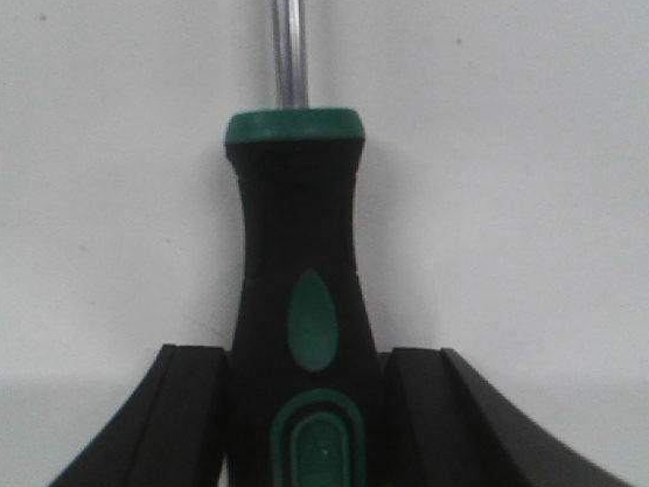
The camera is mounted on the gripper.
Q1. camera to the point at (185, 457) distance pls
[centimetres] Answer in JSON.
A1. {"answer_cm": 7.7}

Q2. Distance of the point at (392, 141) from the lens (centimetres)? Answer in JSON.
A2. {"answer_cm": 12.1}

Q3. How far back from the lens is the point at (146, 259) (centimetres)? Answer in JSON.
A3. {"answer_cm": 12.0}

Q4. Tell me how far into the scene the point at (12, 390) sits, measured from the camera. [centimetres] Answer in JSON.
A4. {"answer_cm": 12.0}

